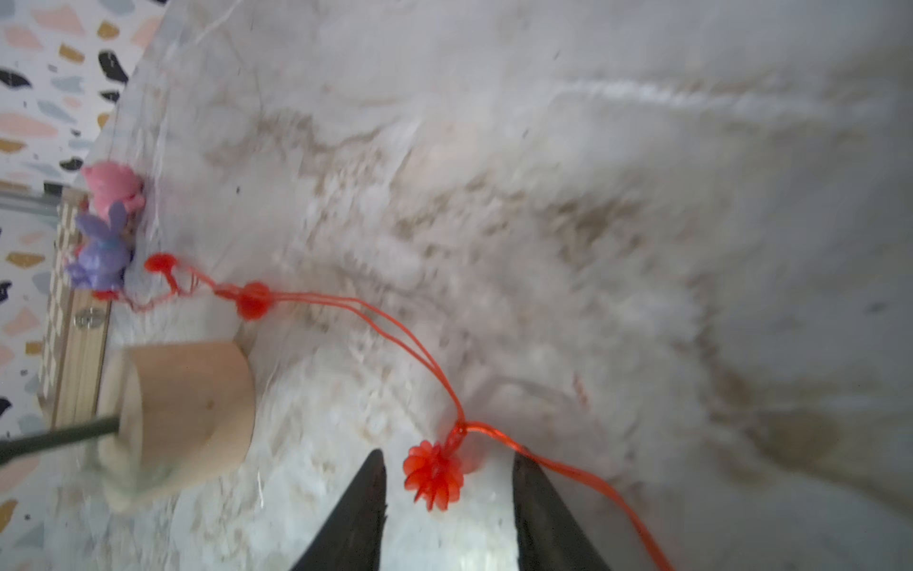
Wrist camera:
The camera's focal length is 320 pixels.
### what in-plane offset gets the end effector aligned with the pink toy at pixel (x=115, y=185) in the wrist cam view
Measure in centimetres.
30.7 left and 3.3 up

### Give the horizontal offset in the image from the fingertips to the purple toy at pixel (x=102, y=258). Measure in centimetres.
31.8 left

### Quick one: depth of the purple toy at pixel (x=102, y=258) (centimetres)?
29.0

### What's the range from the camera to the pink toy at pixel (x=115, y=185) (centimetres)?
29.1

